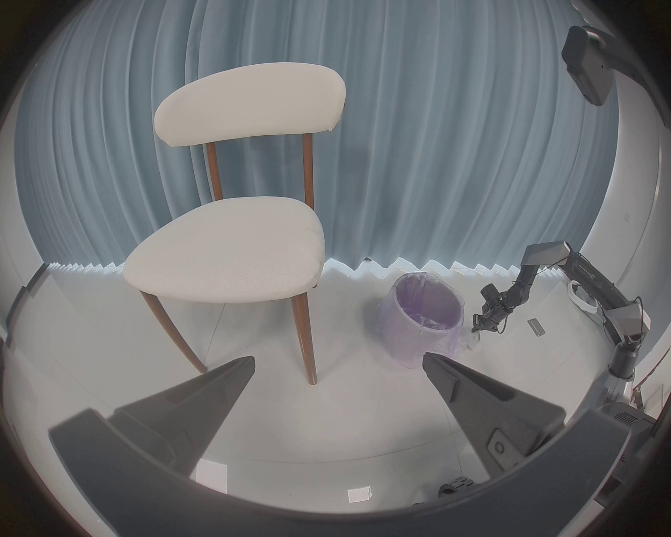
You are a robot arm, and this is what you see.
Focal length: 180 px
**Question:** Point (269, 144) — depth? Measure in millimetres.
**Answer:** 526 millimeters

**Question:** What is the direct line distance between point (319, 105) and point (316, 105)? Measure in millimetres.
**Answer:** 7 millimeters

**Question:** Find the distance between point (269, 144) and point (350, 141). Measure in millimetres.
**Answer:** 282 millimeters

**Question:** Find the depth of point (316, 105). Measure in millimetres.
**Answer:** 306 millimeters

